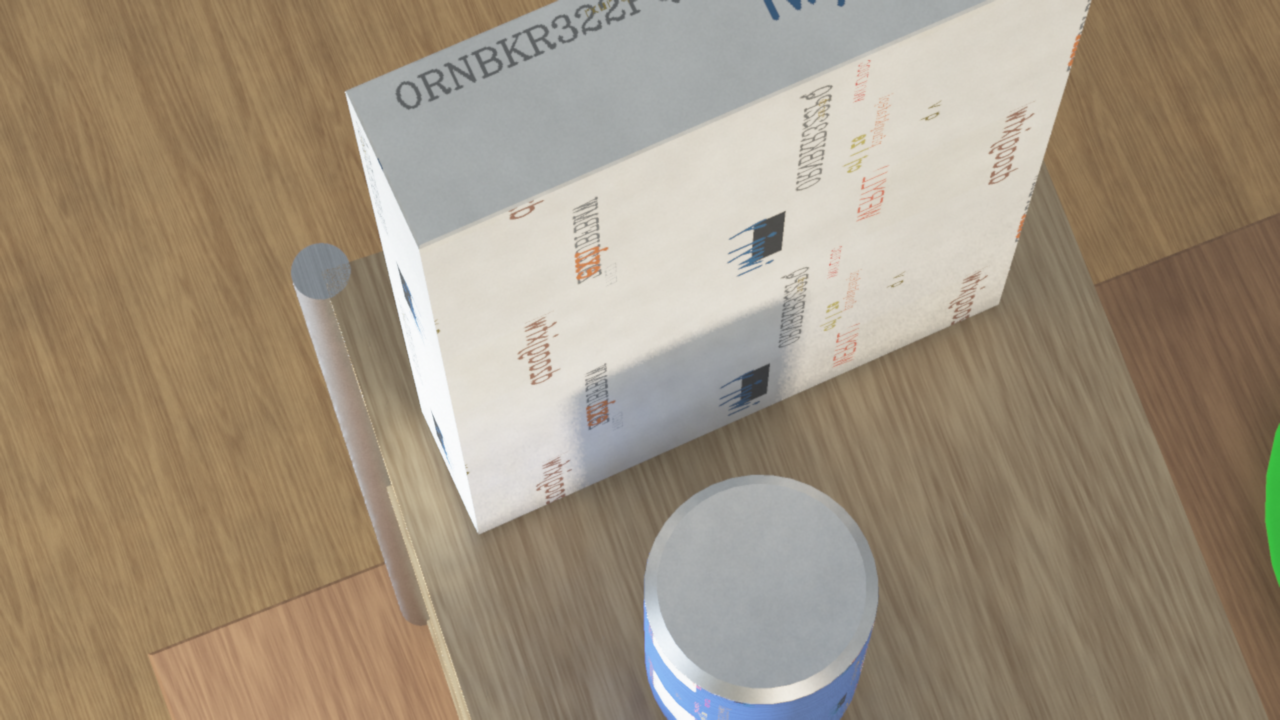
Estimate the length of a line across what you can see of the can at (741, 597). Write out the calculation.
Physical span ≈ 7.3 cm
Opposite edges: (644, 597), (877, 597)
Span in pixels = 877 − 644 = 233 px
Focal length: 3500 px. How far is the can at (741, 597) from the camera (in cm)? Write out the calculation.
Depth = focal length × physical span / span in pixels = 3500 × 7.3 / 233 = 109.7 cm
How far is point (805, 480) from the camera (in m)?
1.223
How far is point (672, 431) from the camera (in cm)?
120.4
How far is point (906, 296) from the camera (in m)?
1.175
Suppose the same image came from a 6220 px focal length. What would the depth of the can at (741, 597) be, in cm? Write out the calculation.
Depth = focal length × physical span / span in pixels = 6220 × 7.3 / 233 = 194.9 cm
